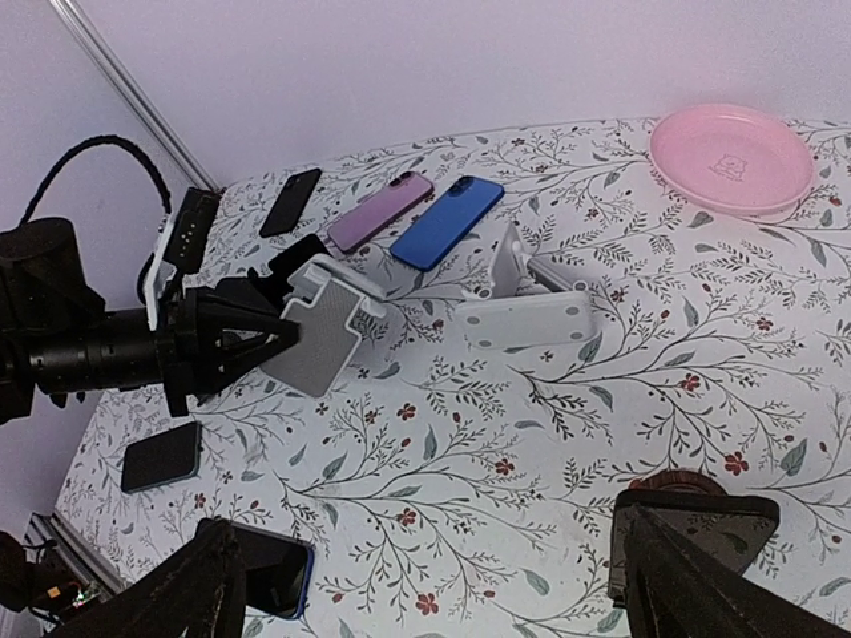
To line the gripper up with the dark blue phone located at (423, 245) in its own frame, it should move 0.3 cm left and 5.7 cm down.
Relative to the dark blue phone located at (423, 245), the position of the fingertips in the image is lower.
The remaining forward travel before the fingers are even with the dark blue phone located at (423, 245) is 43.2 cm.
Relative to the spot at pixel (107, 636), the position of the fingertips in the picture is higher.
